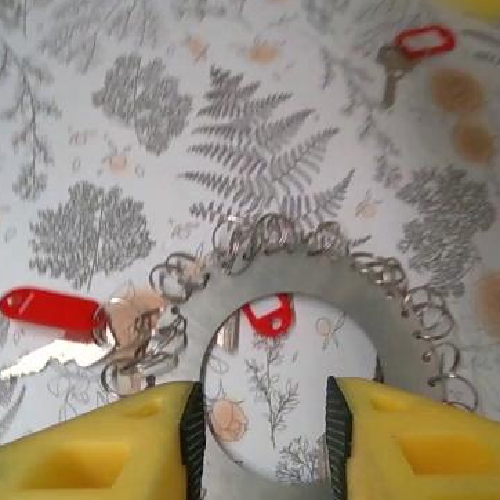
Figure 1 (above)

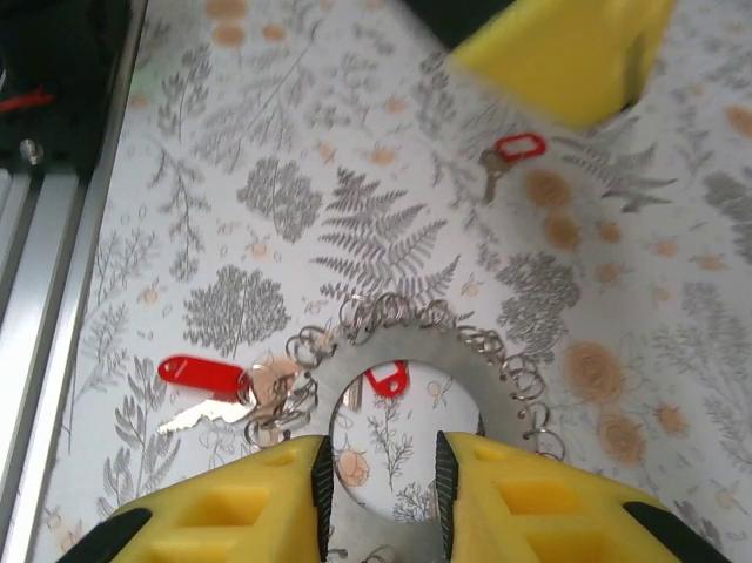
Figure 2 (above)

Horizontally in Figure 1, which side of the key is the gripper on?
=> Left
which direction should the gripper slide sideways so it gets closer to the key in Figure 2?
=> Right
